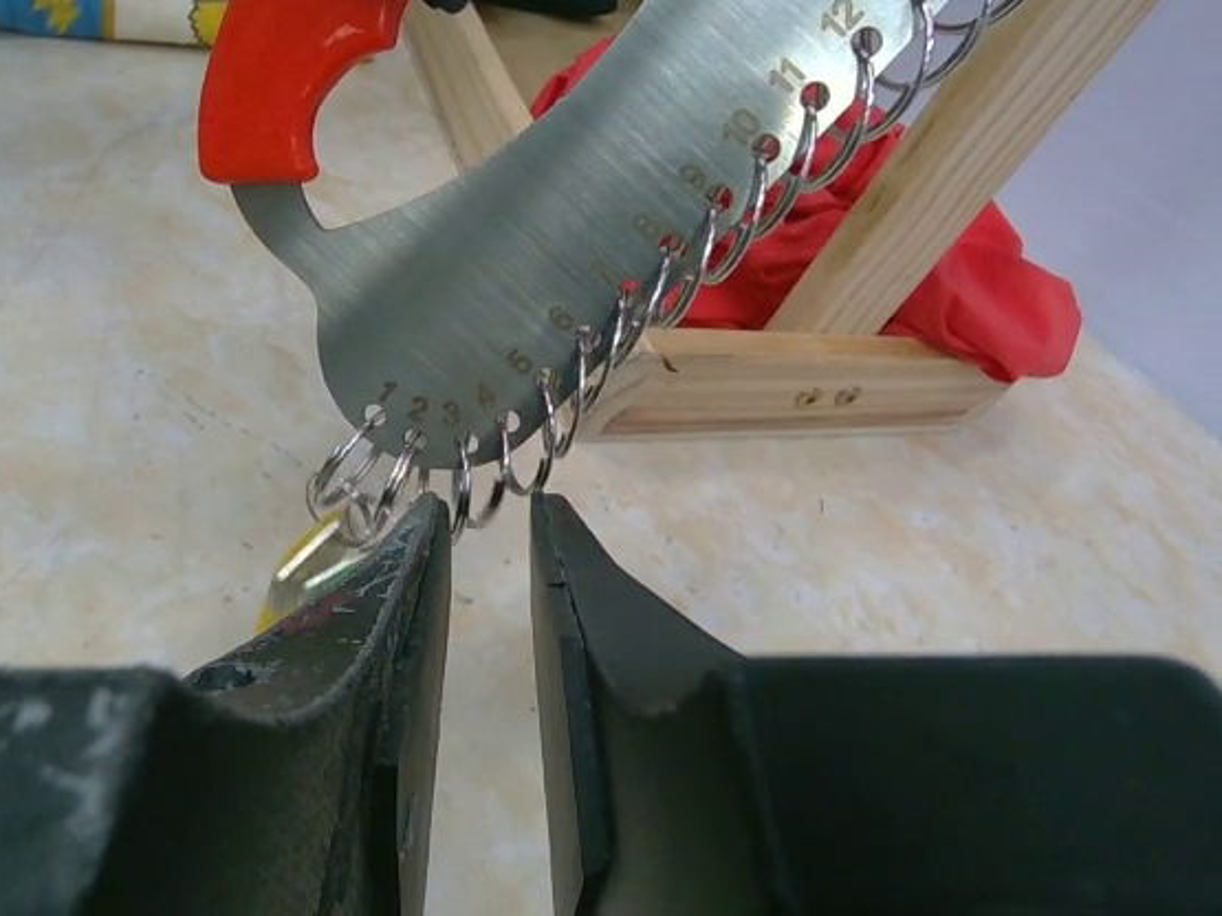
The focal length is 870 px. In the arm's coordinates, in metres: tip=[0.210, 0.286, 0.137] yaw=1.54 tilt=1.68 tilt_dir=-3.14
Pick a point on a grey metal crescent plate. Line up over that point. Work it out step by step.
Grey metal crescent plate: pixel (452, 293)
Where the gripper would land: (344, 795)
Error right in the image ≈ -0.017 m (as if seen from straight overhead; perspective puts the point's pixel right of the landing spot)
Error up in the image ≈ 0.020 m
Image right, in the arm's axes = (cos(yaw), sin(yaw)) = (cos(1.54), sin(1.54)) = (0.031, 1.000)
Image up, in the arm's axes = (-sin(yaw), cos(yaw)) = (-1.000, 0.031)
Move = error right × image right + error up × image up = -0.017 × (0.031, 1.000) + 0.020 × (-1.000, 0.031) = (-0.021, -0.016) m
Target = tip + move = (0.210, 0.286) + (-0.021, -0.016) = (0.189, 0.270) m
Length of the move = √((-0.021)² + (-0.016)²) = 0.026 m
Already lined up (within 0.02 m)? 0.026 ≥ 0.02, so no
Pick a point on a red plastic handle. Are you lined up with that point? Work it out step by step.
Red plastic handle: pixel (309, 12)
Where the gripper would land: (344, 795)
Error right in the image ≈ -0.049 m
Error up in the image ≈ 0.044 m
Image right, in the arm's axes = (cos(yaw), sin(yaw)) = (cos(1.54), sin(1.54)) = (0.031, 1.000)
Image up, in the arm's axes = (-sin(yaw), cos(yaw)) = (-1.000, 0.031)
Move = error right × image right + error up × image up = -0.049 × (0.031, 1.000) + 0.044 × (-1.000, 0.031) = (-0.046, -0.048) m
Target = tip + move = (0.210, 0.286) + (-0.046, -0.048) = (0.164, 0.238) m
Length of the move = √((-0.046)² + (-0.048)²) = 0.066 m
Lined up (within 0.02 m)? 0.066 ≥ 0.02, so no
